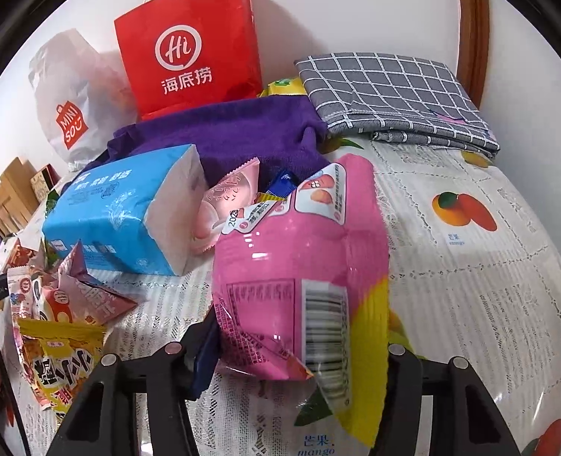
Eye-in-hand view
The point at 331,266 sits 0.07 m from the camera.
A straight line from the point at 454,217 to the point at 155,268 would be 0.25 m long.
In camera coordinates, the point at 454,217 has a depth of 0.16 m.
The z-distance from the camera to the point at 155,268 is 0.14 m.
